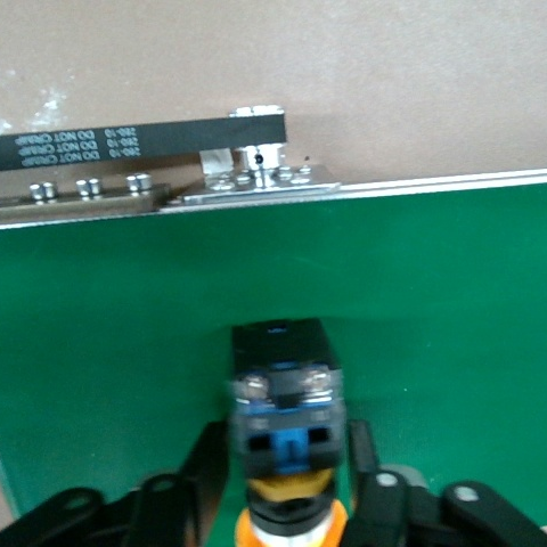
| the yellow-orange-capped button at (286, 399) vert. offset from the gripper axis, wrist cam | 3.4 cm up |
